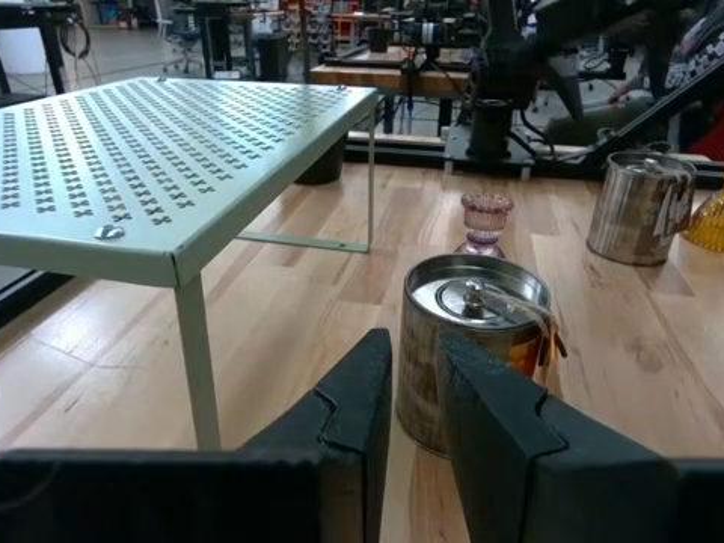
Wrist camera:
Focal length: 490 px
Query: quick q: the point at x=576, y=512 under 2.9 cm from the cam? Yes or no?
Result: no
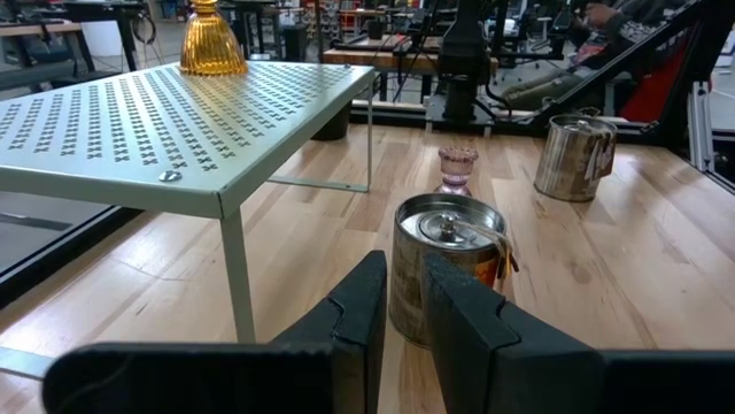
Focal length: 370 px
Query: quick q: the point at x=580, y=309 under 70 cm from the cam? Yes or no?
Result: yes
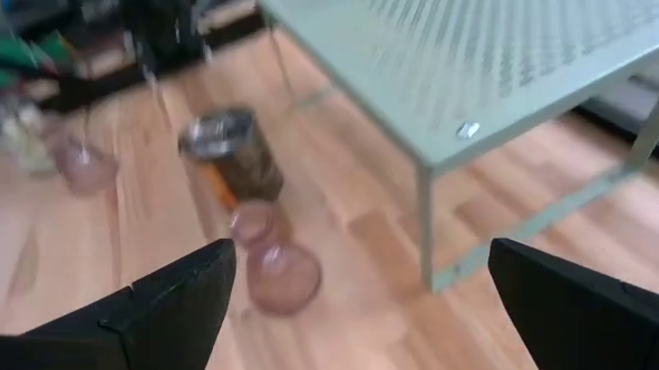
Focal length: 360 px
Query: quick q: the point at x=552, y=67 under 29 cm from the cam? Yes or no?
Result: yes
